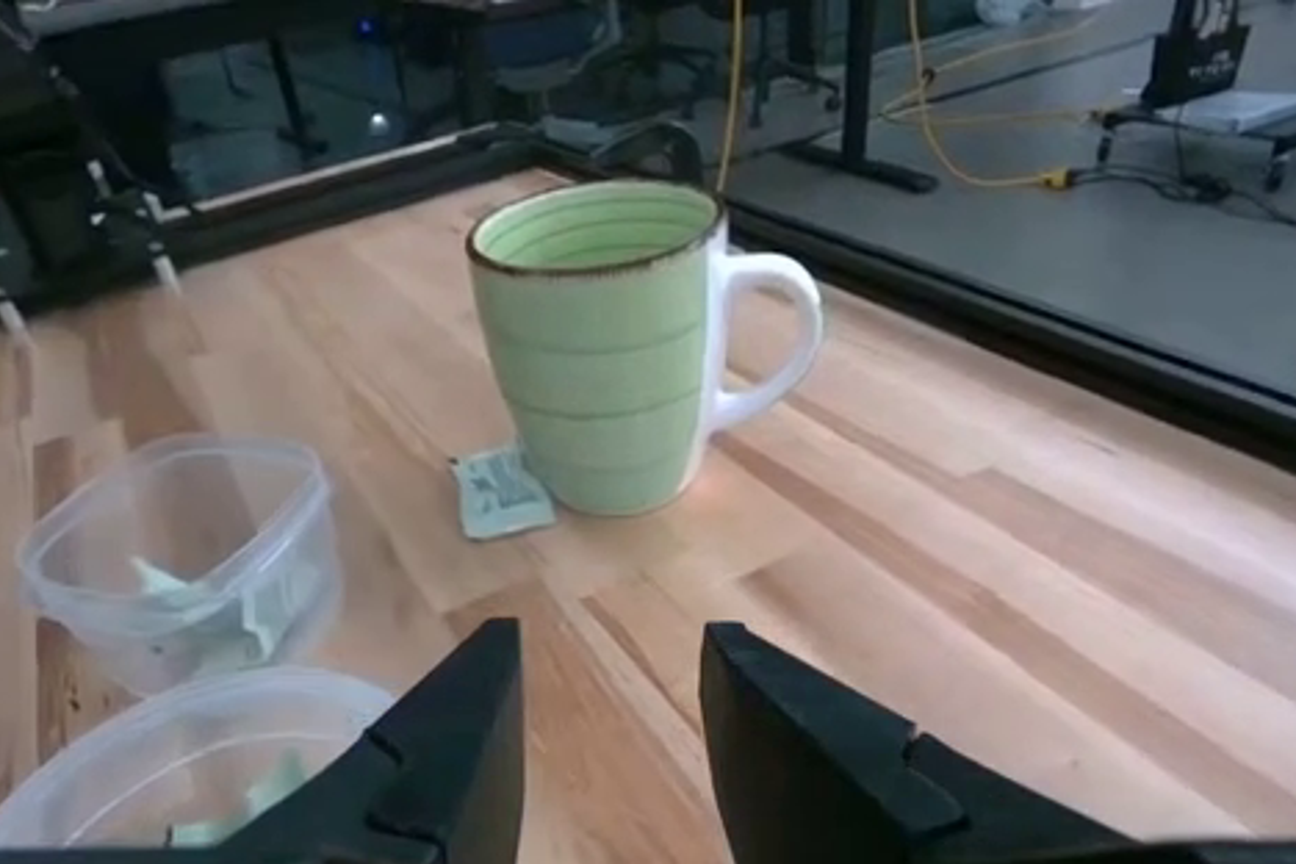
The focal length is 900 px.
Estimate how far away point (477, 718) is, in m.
0.079
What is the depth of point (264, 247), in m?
0.667
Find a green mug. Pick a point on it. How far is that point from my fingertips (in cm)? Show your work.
Where the fingertips would meet: at (626, 655), depth: about 10.9 cm
Green mug: at (607, 272), depth: about 26.9 cm
Ahead = object depth - fingertip depth = 26.9 - 10.9 = 16.0 cm
Right of the fingertips: about 1.0 cm
Down from the fingertips: about -8.7 cm
Total distance = sqrt(ahead^2 + right^2 + down^2) = sqrt(16.0^2 + 1.0^2 + (-8.7)^2) = 18.2 cm
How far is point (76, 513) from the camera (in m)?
0.285
